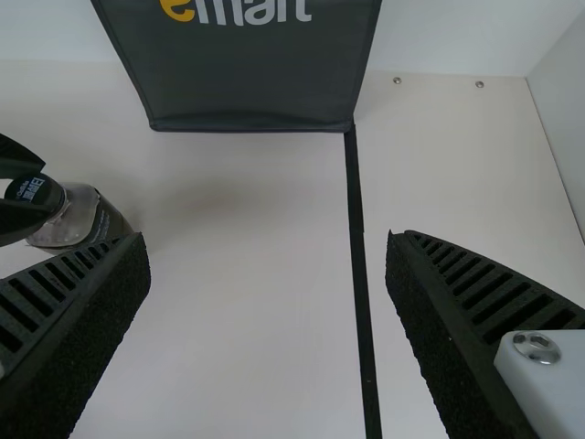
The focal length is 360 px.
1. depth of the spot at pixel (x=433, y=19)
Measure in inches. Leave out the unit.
20.3
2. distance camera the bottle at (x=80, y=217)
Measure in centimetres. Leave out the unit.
32.8
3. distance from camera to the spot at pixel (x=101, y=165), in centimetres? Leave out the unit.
49.8
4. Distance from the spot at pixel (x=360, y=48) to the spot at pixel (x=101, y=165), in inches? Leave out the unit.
14.8
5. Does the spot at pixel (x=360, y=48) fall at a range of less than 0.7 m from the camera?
Yes.
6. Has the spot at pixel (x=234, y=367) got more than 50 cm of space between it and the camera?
No.
